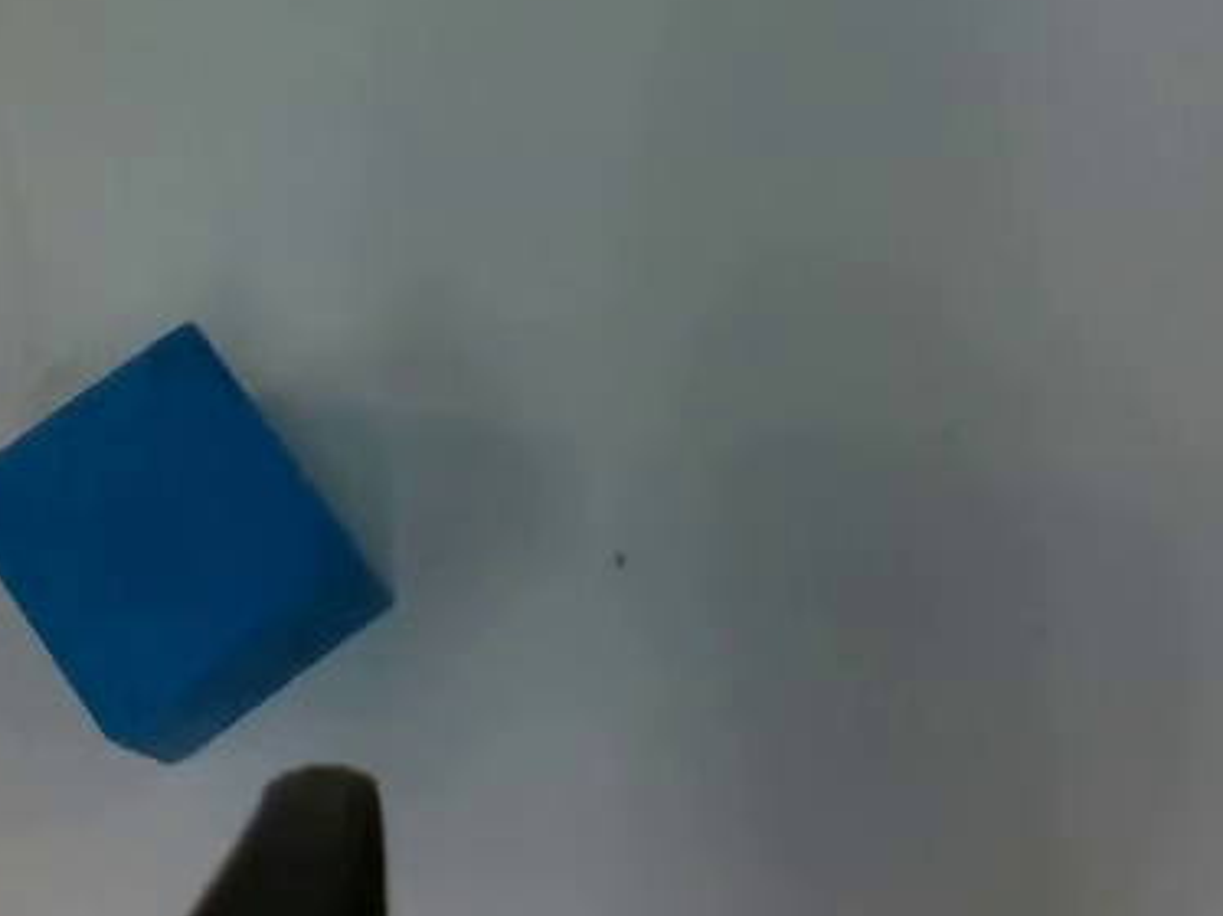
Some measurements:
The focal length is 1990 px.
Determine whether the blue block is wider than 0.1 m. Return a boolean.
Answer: False
